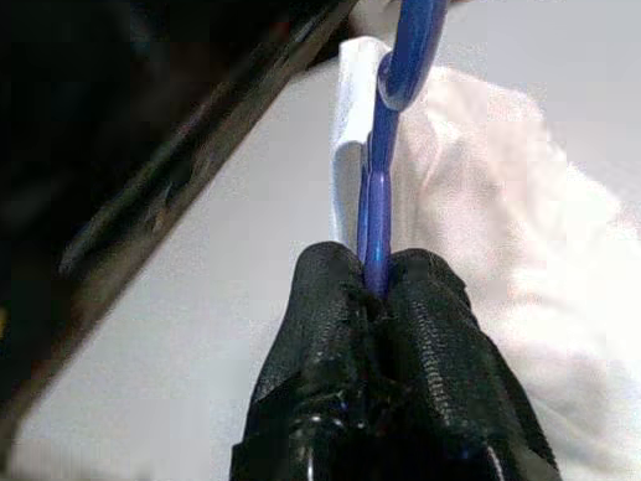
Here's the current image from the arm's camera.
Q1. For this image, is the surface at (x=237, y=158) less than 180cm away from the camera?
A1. yes

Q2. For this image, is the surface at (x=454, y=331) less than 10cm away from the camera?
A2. yes

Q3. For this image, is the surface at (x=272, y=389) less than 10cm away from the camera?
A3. yes

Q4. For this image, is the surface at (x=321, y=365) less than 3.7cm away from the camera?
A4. no

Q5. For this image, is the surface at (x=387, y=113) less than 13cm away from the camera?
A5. yes

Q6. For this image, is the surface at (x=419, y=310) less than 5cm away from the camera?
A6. no

